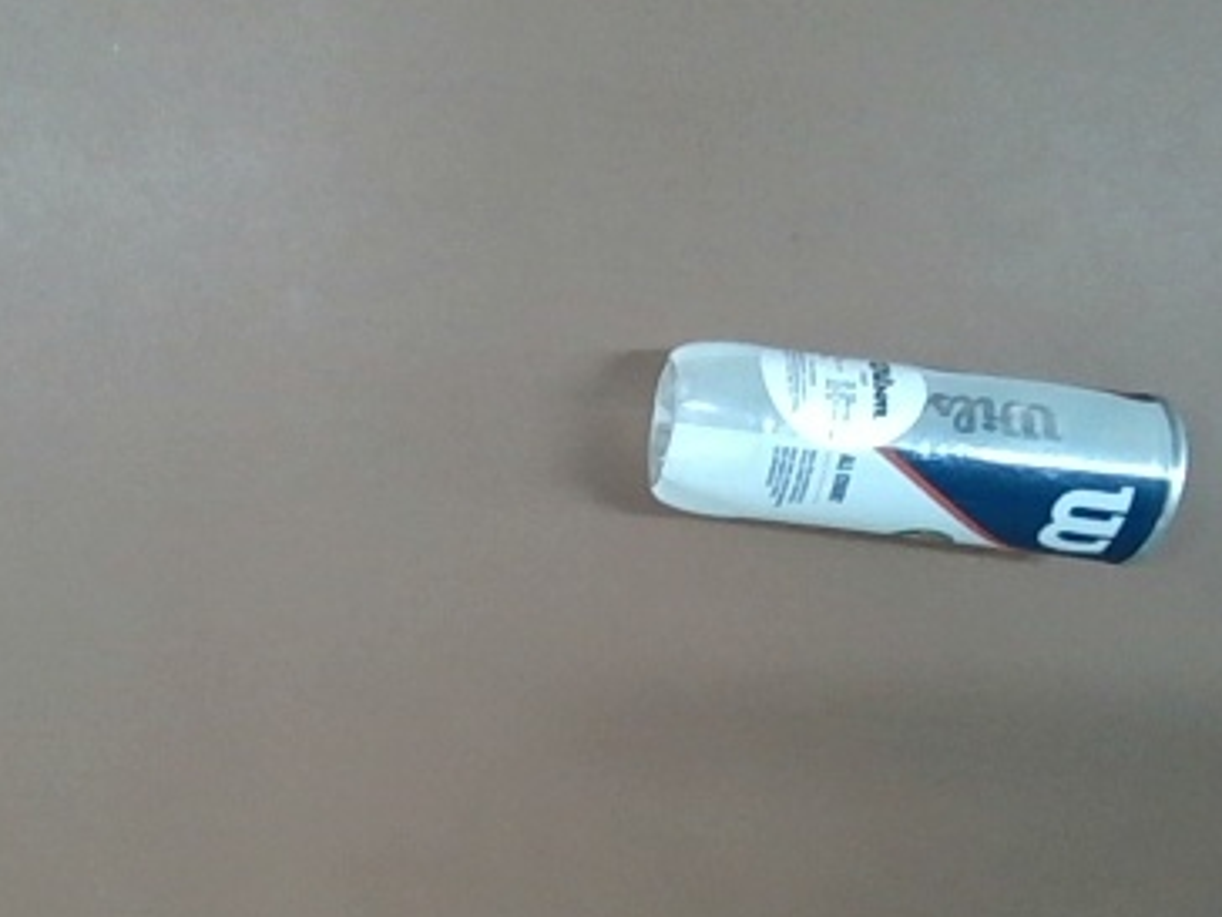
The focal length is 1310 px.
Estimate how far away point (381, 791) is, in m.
0.65
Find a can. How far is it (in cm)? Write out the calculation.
Location: (770, 434)
Opposite edges: (907, 535), (927, 372)
Size in the image = sqrt((927 - 907)**2 + (535 - 372)**2) = 164 px
Real size ~ 6.9 cm
Distance from the camera = focal length * real size / size in the image = 1310 * 6.9 / 164 = 55.1 cm
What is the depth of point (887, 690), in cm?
62.9
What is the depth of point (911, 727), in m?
0.63
